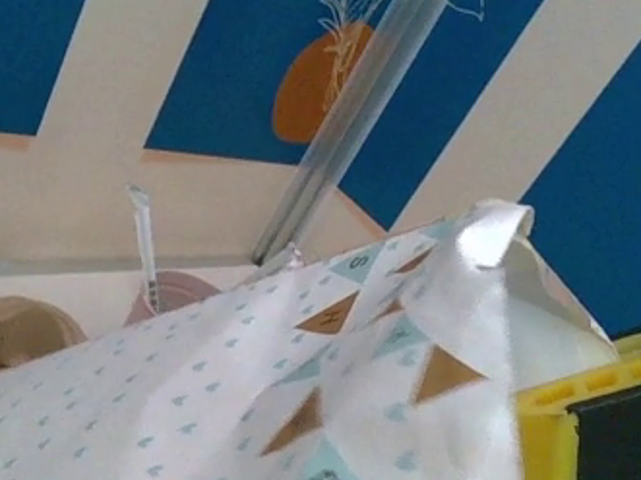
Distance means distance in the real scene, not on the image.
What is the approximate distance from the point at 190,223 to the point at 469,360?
0.810 m

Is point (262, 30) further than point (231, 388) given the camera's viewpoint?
Yes

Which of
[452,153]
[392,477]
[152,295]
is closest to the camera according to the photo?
[392,477]

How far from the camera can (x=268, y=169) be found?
948mm

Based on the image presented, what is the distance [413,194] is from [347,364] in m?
0.804

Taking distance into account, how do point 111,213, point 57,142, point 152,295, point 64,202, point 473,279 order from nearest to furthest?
1. point 473,279
2. point 152,295
3. point 57,142
4. point 64,202
5. point 111,213

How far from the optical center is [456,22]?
900mm

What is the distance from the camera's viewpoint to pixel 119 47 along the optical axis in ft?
2.269

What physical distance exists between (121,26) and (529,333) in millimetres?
573

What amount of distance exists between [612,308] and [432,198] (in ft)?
0.782

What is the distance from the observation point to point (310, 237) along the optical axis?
3.355 ft

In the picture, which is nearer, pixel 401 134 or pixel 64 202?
pixel 64 202

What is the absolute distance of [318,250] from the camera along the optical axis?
1016 mm

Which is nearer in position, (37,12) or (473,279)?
(473,279)

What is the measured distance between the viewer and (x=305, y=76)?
2.900 feet

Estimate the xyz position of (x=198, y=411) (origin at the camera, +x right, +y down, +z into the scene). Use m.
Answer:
(-0.025, 0.035, 0.151)

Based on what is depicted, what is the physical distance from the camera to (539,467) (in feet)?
0.611

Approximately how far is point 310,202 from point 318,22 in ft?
0.800

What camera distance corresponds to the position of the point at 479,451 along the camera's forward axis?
10.5 cm

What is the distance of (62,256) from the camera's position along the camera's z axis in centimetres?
80.4

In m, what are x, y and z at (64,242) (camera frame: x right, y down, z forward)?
(-0.271, 0.003, 0.794)

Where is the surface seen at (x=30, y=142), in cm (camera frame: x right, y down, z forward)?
(-26.5, -8.9, 68.9)

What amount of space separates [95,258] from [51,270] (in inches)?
2.38
